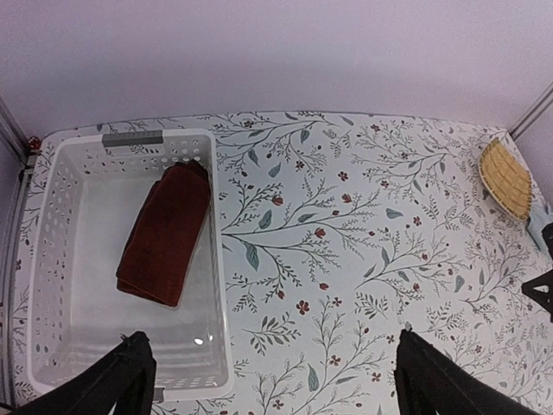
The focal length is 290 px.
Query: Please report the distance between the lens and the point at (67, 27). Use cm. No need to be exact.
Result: 26 cm.
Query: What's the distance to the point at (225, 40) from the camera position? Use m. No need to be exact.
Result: 0.35 m.
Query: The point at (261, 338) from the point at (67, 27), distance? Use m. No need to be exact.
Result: 0.46 m.
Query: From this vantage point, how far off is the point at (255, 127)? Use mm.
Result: 470 mm.
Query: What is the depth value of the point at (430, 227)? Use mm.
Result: 435 mm.
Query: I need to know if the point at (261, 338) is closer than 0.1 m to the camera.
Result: Nope.
